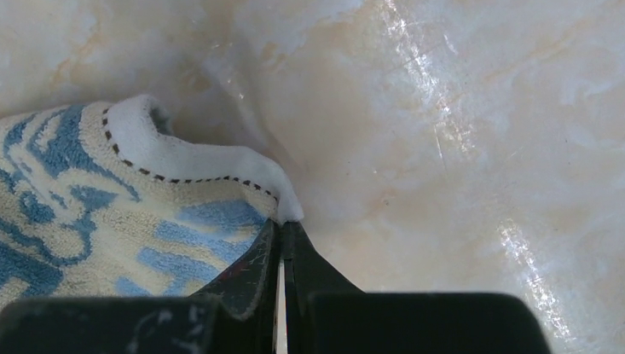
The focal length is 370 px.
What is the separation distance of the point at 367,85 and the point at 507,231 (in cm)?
8.4

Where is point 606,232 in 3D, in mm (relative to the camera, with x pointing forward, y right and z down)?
(152, 118, 22)

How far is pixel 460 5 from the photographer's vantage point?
0.391 feet

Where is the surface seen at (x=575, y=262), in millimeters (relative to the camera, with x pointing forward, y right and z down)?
(158, 110, 36)

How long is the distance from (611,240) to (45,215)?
22.9 cm

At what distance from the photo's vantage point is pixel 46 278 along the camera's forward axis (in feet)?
0.510

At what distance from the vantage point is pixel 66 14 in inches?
4.71

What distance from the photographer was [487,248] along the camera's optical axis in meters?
0.155

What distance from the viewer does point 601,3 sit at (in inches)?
4.68

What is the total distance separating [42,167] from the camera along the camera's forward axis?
0.427ft

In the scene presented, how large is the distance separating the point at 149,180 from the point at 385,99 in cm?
8.9

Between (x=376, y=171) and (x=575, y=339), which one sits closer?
(x=376, y=171)

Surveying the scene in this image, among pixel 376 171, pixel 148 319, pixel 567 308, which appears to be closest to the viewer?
pixel 148 319

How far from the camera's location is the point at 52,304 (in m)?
0.032

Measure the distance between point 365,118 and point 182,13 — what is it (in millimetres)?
72

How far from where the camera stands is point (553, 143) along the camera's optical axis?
0.137m

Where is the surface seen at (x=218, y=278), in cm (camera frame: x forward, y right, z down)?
(8.7, -2.2, 2.4)

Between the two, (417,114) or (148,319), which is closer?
(148,319)

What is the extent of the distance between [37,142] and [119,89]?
0.114 ft

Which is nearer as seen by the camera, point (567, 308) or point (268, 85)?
point (268, 85)

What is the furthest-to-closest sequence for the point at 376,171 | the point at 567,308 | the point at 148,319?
the point at 567,308 → the point at 376,171 → the point at 148,319

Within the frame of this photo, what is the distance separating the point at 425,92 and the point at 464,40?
0.066ft

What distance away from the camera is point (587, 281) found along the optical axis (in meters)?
0.162
